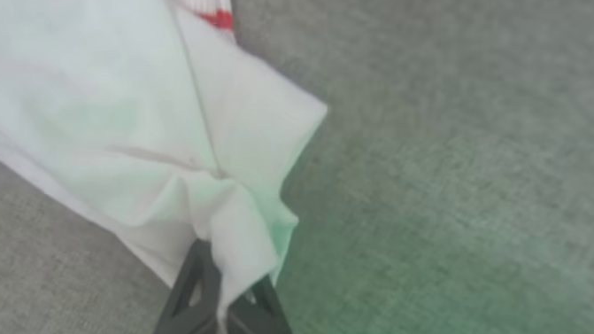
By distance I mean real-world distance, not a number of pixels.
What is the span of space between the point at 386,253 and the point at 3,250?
3.98 inches

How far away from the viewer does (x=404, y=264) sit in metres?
0.111

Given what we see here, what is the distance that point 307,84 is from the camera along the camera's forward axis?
0.352 ft

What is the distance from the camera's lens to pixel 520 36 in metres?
0.111

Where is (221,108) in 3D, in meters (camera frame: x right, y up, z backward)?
(-0.017, 0.013, -0.099)

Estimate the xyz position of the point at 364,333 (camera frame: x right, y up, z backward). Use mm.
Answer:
(16, -41, -111)

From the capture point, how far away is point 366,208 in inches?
4.31

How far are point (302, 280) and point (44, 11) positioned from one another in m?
0.088

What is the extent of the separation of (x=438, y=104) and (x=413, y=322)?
0.172 ft

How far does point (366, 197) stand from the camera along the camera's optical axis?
10.9 cm

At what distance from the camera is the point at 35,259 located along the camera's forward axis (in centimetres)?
10.8

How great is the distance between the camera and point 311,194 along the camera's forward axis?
10.9 cm

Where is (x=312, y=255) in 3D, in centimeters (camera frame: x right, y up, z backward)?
(0.4, -2.2, -10.9)

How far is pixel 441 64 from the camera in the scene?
0.359 feet

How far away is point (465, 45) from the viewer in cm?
11.0
